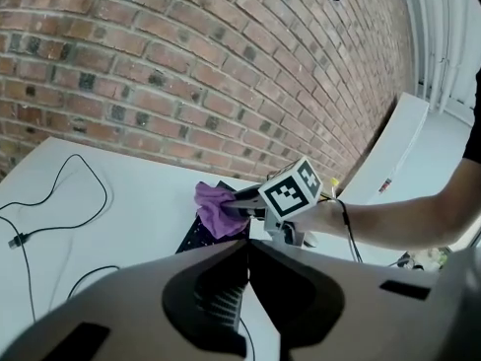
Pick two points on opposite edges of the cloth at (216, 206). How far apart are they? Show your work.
True size: about 13.3 cm
Opposite edges: (201, 182), (233, 234)
Apparent size = sqrt((233 - 201)^2 + (234 - 182)^2) = 61 px
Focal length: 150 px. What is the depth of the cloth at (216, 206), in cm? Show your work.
Distance from the camera = focal length * true size / apparent size = 150 * 13.3 / 61 = 32.7 cm
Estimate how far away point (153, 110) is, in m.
0.344
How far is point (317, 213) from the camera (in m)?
0.229
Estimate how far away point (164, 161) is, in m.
0.435
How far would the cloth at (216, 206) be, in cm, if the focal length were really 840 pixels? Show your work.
Distance from the camera = focal length * true size / apparent size = 840 * 13.3 / 61 = 183.1 cm
